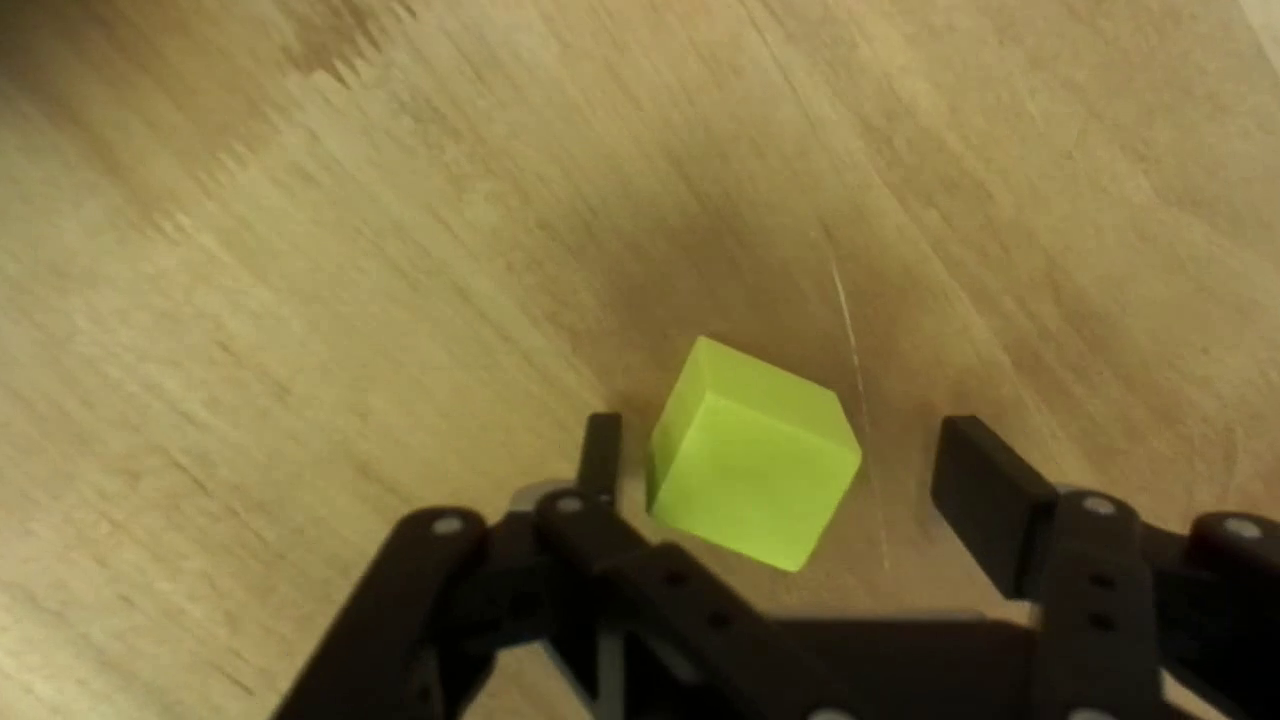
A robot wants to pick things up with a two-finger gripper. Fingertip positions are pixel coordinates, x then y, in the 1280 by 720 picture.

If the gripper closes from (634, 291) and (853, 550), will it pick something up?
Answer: Yes

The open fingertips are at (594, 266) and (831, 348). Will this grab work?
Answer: No

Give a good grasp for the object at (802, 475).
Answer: [[732, 591], [739, 266]]

